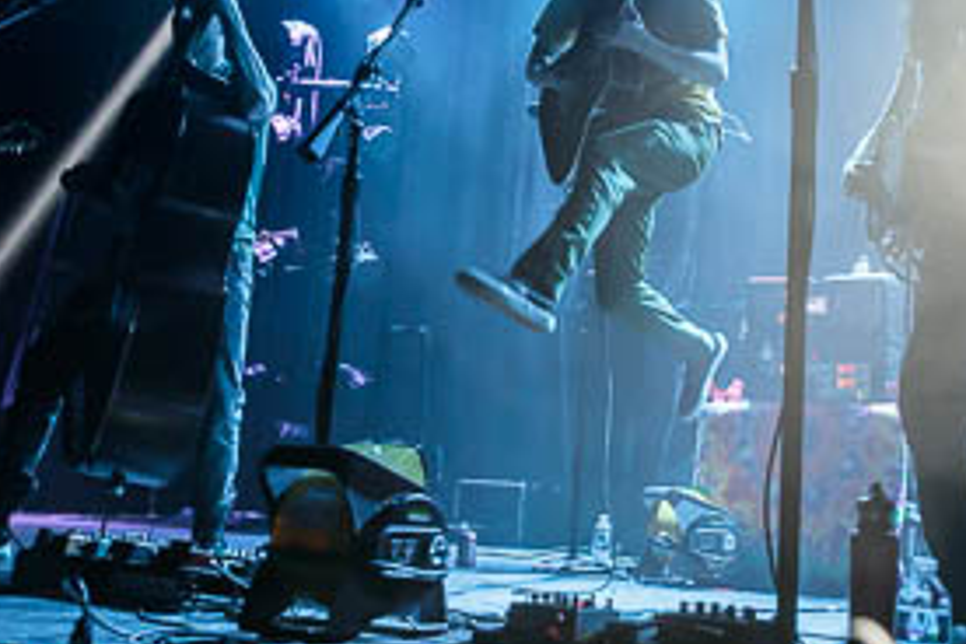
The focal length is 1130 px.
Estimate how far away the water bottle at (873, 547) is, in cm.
272.5
